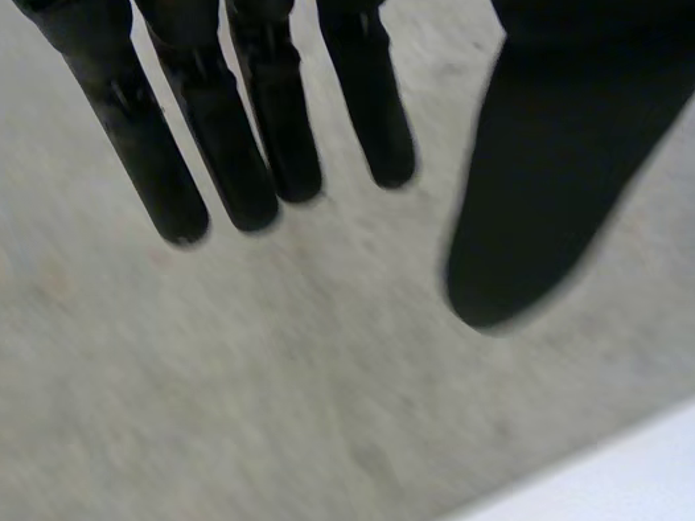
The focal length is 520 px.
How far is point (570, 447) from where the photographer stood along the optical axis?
2.292 ft

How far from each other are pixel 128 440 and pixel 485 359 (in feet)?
1.448

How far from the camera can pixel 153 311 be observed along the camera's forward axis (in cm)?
57.9

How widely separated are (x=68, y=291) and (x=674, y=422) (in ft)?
2.618

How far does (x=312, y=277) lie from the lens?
2.087 ft

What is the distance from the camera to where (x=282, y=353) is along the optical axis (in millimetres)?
611

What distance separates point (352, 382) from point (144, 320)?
25.1 cm

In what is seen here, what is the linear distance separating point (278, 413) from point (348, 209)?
10.34 inches

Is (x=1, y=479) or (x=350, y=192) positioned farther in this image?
(x=350, y=192)

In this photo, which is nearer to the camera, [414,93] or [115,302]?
[115,302]

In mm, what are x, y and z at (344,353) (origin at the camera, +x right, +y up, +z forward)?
(-4, -113, 632)

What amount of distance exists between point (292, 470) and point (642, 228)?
62.4cm

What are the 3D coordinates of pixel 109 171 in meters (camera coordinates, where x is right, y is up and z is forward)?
(-0.272, 0.102, 0.588)

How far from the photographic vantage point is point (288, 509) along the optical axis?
0.587 meters

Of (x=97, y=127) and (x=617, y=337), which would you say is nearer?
(x=97, y=127)

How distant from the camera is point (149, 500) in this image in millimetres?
549

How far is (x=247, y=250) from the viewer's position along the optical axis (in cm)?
61.9

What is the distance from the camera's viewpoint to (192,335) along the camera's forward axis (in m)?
0.586

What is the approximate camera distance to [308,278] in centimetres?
63.5

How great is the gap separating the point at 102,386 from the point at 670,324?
0.785m

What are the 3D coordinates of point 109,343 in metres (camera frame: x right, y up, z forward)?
(-0.259, -0.090, 0.561)
